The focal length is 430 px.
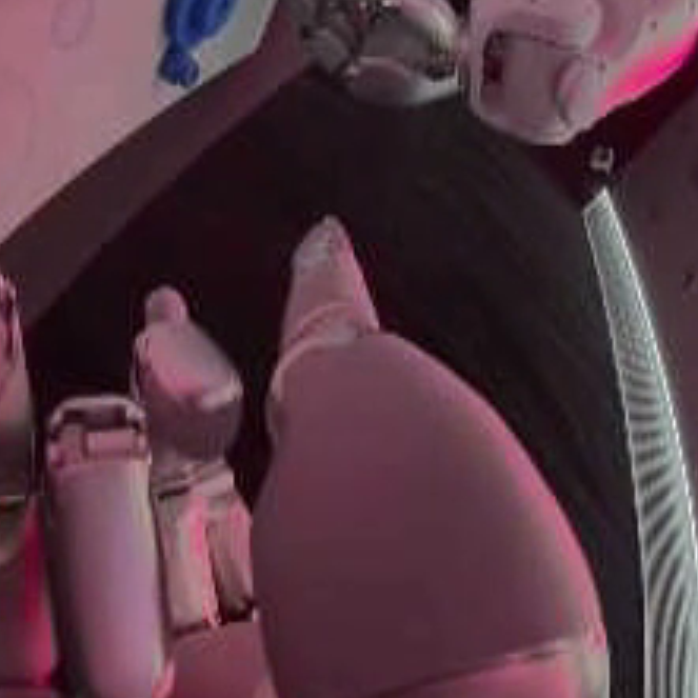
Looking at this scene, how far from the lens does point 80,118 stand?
0.605 ft

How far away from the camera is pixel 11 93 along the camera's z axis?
4.96 inches

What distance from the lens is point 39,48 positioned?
0.128 m

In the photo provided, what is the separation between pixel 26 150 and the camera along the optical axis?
0.155 m

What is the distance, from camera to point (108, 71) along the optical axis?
0.607 ft

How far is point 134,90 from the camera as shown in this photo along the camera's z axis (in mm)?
222

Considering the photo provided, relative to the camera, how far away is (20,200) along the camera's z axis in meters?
0.169
